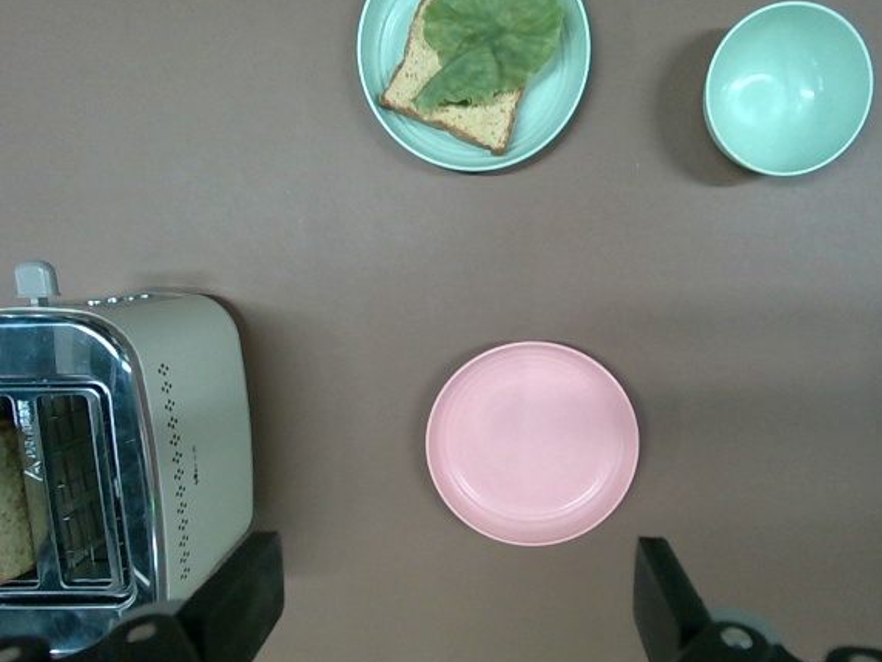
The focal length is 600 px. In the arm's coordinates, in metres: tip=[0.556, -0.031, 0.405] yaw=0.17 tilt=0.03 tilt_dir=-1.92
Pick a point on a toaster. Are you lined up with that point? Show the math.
Toaster: at (125, 409)
Where the gripper would land: (494, 360)
Gap right in the picture: about -0.245 m
Gap up in the picture: about -0.006 m
Picture right, in the arm's axes = (cos(yaw), sin(yaw)) = (cos(0.17), sin(0.17)) = (0.986, 0.169)
Picture up, in the arm's axes = (-sin(yaw), cos(yaw)) = (-0.169, 0.986)
Move = gap right * picture right + gap up * picture up = -0.245 * (0.986, 0.169) + (-0.006) * (-0.169, 0.986) = (-0.241, -0.047) m
Goal = tip + move = (0.556, -0.031) + (-0.241, -0.047) = (0.315, -0.078) m
Distance to move = sqrt((-0.241)^2 + (-0.047)^2) = 0.246 m
Lined up (within 0.02 m)? 0.246 >= 0.02, so no
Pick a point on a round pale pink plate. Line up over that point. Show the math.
Round pale pink plate: at (532, 443)
Where the gripper would land: (494, 360)
Gap right in the picture: about 0.034 m
Gap up in the picture: about -0.083 m
Picture right, in the arm's axes = (cos(yaw), sin(yaw)) = (cos(0.17), sin(0.17)) = (0.986, 0.169)
Picture up, in the arm's axes = (-sin(yaw), cos(yaw)) = (-0.169, 0.986)
Move = gap right * picture right + gap up * picture up = 0.034 * (0.986, 0.169) + (-0.083) * (-0.169, 0.986) = (0.048, -0.076) m
Goal = tip + move = (0.556, -0.031) + (0.048, -0.076) = (0.604, -0.107) m
Distance to move = sqrt(0.048^2 + (-0.076)^2) = 0.090 m
Lined up already (within 0.02 m)? 0.090 >= 0.02, so no
